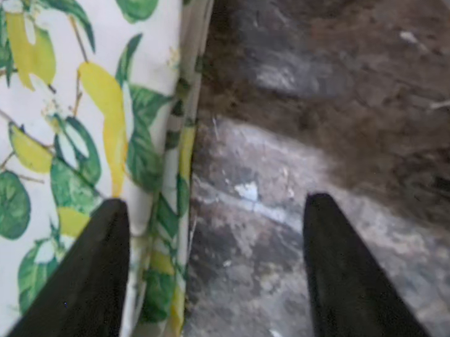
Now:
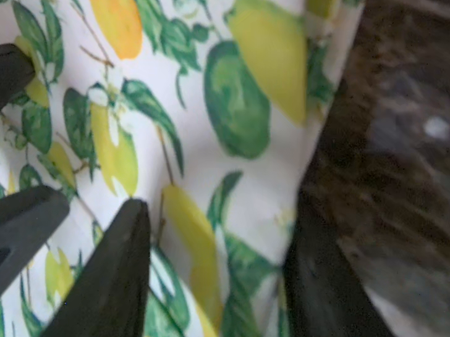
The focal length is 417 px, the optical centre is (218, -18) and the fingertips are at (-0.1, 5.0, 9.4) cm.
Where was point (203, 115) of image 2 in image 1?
out of view
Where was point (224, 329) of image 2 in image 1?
[128, 160]
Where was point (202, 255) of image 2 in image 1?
[112, 109]
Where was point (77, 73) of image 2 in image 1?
out of view
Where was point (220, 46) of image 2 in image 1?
out of view
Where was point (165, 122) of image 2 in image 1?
[76, 11]
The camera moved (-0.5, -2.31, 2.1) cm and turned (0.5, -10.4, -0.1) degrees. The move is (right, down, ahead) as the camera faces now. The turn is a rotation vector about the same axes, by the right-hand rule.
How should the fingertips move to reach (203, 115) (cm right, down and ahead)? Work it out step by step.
Match in image 1: out of view, so can't triangulate
Depth by eye ≈ 8.5 cm
Right of the camera ≈ -0.3 cm
Down from the camera ≈ 2.5 cm
Offset = (right, down, depth) - fingertips = (-0.3, 2.5, 8.5) - (-0.1, 5.0, 9.4) = (-0.2, -2.5, -0.9) cm
Is that point where the fingertips would close? no
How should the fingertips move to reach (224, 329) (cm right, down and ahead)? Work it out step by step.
Match in image 1: (128, 160)
Lens distortion: small
With the camera's turn undone = (128, 160) rotated by (-0.5, 10.4, 0.1) degrees = (205, 160)
Parallax in y = 160 - 329 = -169 px
Pixels from centre = 160 - (-18) = 178 px
Depth = (focal length · move down - pixels from centre · move ahead) / parallax = (417 · (-2.31) - 178 · 2.1) / (-169) = (-963.27 - 373.8) / (-169) = -1337.07 / (-169) = 7.9 cm
Right of the camera ≈ 0.1 cm
Down from the camera ≈ 6.2 cm
Offset = (right, down, depth) - fingertips = (0.1, 6.2, 7.9) - (-0.1, 5.0, 9.4) = (0.2, 1.2, -1.5) cm
Is that point where the fingertips would close? yes
